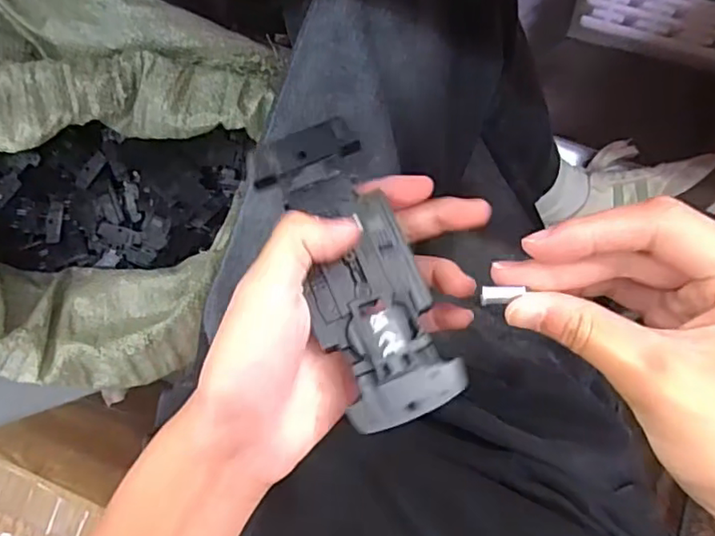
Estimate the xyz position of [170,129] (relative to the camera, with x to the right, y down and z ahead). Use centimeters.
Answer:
(-17.9, -13.3, 56.8)

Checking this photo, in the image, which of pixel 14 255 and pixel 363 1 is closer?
pixel 363 1

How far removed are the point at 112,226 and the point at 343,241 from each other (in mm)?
500

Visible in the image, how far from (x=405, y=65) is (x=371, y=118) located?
1.50 inches

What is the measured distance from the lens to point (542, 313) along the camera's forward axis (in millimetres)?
200

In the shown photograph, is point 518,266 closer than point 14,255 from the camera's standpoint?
Yes

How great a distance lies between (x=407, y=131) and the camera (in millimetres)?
362

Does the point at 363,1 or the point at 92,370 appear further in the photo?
the point at 92,370

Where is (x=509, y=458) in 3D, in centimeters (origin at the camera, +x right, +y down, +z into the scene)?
(8.3, 10.4, 32.4)

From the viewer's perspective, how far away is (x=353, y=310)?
9.14 inches

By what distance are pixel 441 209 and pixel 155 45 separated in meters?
0.44

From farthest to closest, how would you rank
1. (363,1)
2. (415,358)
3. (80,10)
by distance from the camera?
1. (80,10)
2. (363,1)
3. (415,358)

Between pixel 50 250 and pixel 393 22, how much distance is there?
1.594 ft

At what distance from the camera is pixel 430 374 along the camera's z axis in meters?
0.24

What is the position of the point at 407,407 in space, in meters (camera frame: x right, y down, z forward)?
(0.019, 0.054, 0.232)

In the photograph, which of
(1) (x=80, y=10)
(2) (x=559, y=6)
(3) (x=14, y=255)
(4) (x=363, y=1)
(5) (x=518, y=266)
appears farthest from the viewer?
(2) (x=559, y=6)

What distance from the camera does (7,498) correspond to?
1.893 feet

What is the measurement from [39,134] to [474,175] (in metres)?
0.38

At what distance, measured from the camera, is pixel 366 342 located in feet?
0.75

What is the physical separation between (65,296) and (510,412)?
446mm

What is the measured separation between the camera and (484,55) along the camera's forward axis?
0.38 metres

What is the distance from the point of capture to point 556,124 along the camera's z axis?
93.3 cm

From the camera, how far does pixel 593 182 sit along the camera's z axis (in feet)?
2.13
